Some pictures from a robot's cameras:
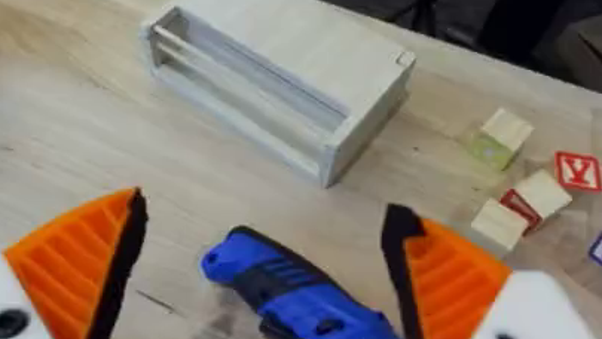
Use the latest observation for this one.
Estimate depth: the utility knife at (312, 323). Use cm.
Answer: 32.0 cm
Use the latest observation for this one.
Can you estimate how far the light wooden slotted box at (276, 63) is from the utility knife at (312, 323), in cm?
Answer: 18.9 cm
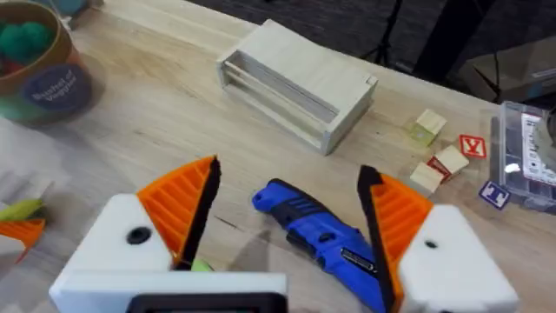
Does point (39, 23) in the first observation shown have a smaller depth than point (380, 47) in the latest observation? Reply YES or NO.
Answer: YES
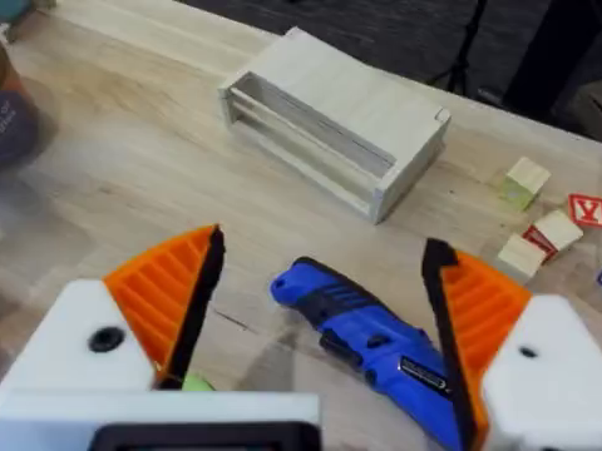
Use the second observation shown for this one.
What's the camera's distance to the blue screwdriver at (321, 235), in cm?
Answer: 31.9 cm
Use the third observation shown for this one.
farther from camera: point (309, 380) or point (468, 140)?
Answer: Point (468, 140)
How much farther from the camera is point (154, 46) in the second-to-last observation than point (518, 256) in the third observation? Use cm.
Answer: 14.8 cm
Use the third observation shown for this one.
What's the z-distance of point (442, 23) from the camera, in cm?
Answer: 187.5 cm
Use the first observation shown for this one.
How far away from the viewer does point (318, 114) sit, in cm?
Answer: 40.4 cm
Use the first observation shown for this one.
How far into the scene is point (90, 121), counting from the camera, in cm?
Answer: 42.5 cm
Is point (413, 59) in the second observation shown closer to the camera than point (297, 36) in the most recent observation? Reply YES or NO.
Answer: NO
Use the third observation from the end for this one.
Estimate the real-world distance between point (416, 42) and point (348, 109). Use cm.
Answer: 15.2 cm
